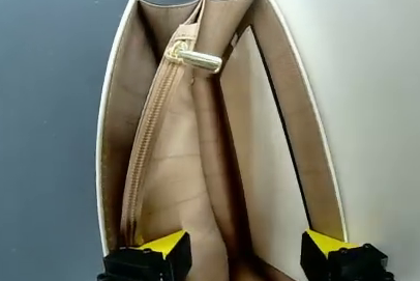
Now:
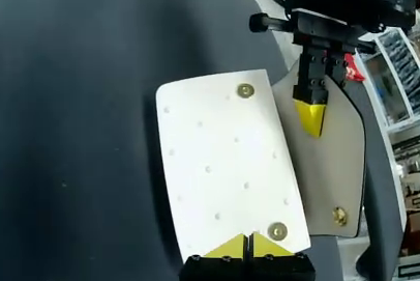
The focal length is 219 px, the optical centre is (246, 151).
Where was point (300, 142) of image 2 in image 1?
[313, 127]
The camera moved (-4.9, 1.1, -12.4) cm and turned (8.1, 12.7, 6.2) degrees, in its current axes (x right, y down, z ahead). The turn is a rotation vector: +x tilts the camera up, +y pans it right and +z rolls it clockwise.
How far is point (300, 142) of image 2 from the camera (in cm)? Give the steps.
In image 1: (313, 127)
Lens distortion: small
Corrected for the turn = (313, 127) rotated by (-8.1, -12.7, -6.2) degrees = (261, 154)
Parallax in x = 261 − 300 = -39 px
Pixels from centre = 261 − 246 = 15 px
Depth = (focal length × move right − pixels from centre × move ahead) / parallax = (219 × (-4.9) − 15 × (-12.4)) / (-39) = (-1073.1 − (-186)) / (-39) = -887.1 / (-39) = 22.7 cm
